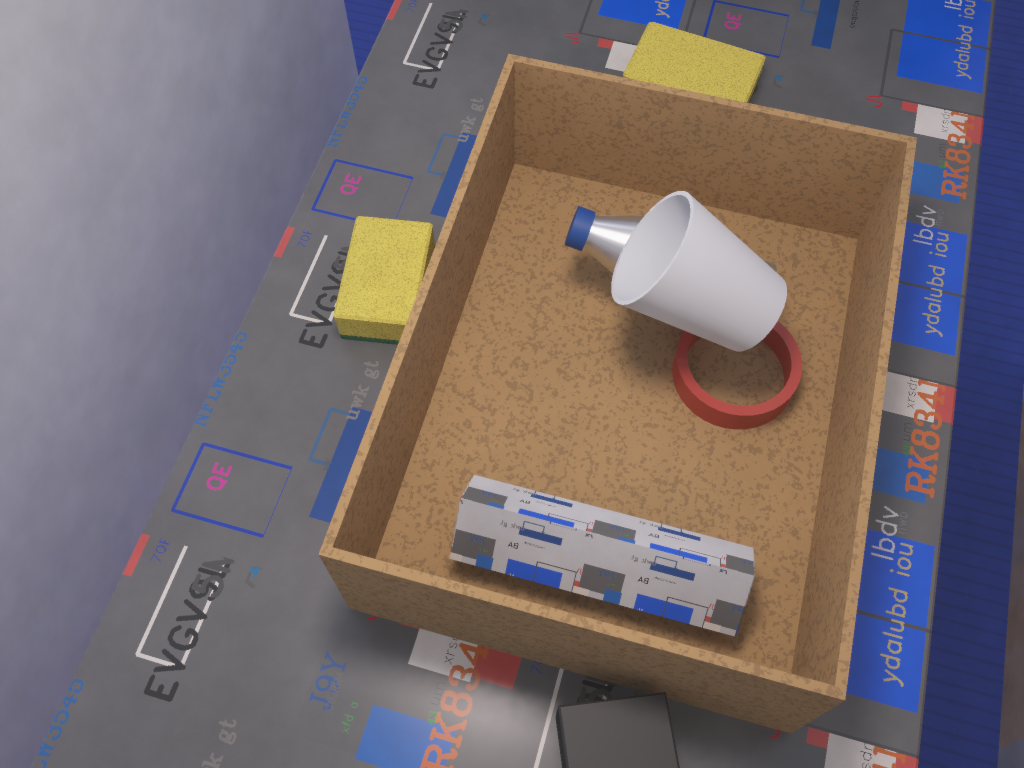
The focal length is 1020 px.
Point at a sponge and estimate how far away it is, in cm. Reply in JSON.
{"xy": [382, 278], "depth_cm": 76.6}
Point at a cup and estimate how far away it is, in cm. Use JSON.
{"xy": [699, 276], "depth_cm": 63.2}
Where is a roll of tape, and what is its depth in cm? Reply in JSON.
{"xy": [738, 413], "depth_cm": 72.3}
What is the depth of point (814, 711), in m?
0.582
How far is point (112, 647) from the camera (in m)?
0.676
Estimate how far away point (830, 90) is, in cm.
89.5
